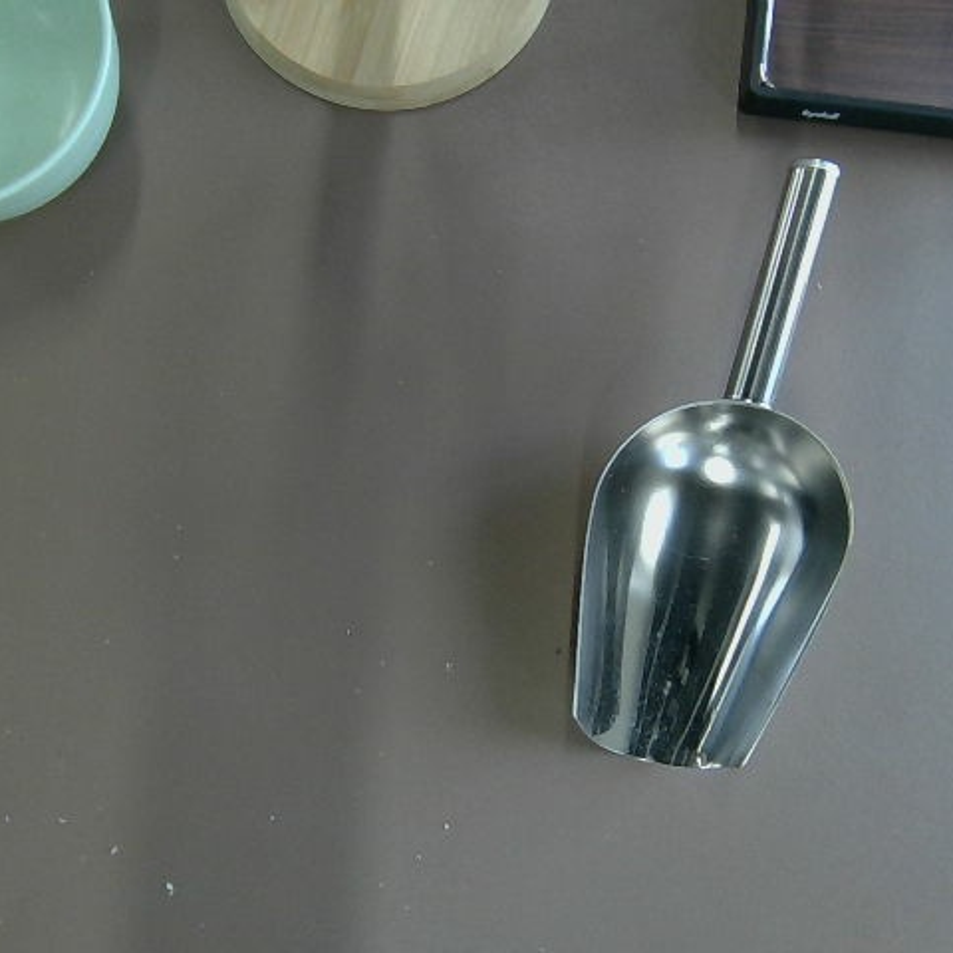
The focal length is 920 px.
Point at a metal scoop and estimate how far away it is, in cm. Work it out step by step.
Position in the image: (721, 507)
Opposite edges: (642, 427), (849, 504)
Size in the image = sqrt((849 - 642)^2 + (504 - 427)^2) = 221 px
Actual size ≈ 8.2 cm
Depth = focal length * actual size / size in the image = 920 * 8.2 / 221 = 34.1 cm
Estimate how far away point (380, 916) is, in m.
0.37
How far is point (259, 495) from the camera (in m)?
0.38
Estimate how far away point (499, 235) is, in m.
0.40
